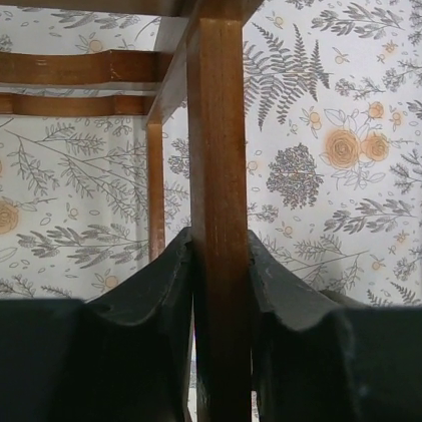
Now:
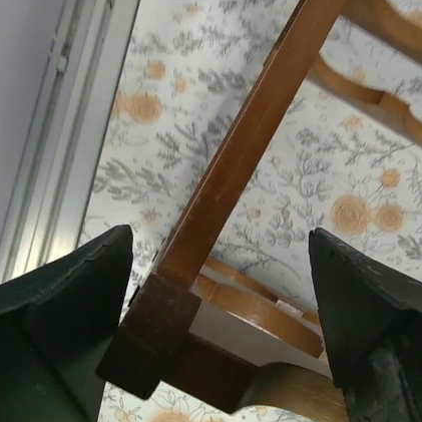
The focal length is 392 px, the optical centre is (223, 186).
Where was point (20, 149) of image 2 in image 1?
out of view
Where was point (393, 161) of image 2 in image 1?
out of view
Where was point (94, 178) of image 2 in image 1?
out of view
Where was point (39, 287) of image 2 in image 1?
on the gripper
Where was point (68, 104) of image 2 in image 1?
out of view
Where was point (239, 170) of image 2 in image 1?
moved
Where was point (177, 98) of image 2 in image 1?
out of view
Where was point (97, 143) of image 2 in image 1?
out of view
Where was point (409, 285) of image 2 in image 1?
on the gripper
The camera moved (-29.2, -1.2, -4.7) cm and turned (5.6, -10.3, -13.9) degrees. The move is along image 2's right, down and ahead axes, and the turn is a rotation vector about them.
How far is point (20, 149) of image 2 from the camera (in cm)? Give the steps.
Match in image 1: out of view, so can't triangulate
Estimated depth ≈ 39.1 cm
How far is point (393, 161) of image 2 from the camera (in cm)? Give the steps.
Match in image 1: out of view, so can't triangulate
Estimated depth ≈ 39.0 cm
